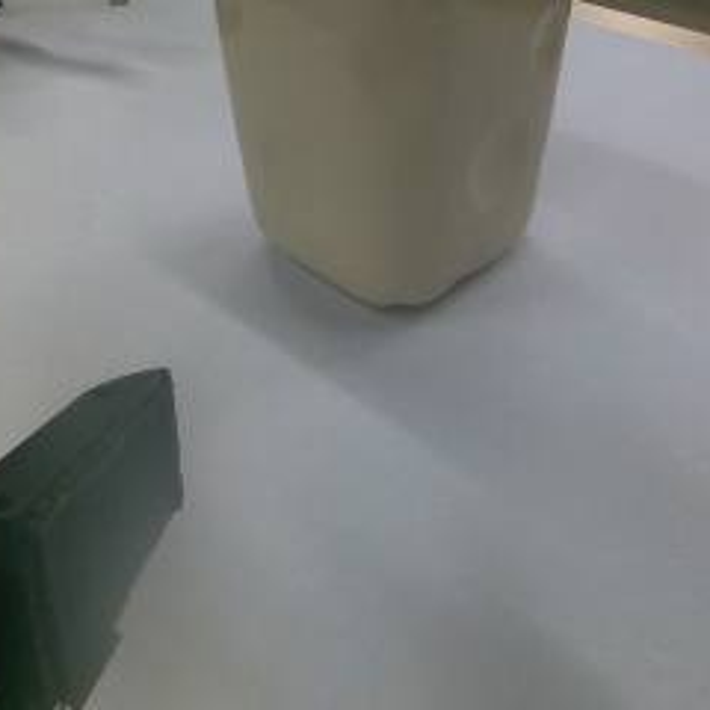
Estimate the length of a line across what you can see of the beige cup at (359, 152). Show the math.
Actual size ≈ 9.3 cm
Edges: (244, 152), (542, 152)
Size in the image = 542 − 244 = 298 px
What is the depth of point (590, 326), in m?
0.206
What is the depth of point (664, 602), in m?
0.143
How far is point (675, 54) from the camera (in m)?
0.368
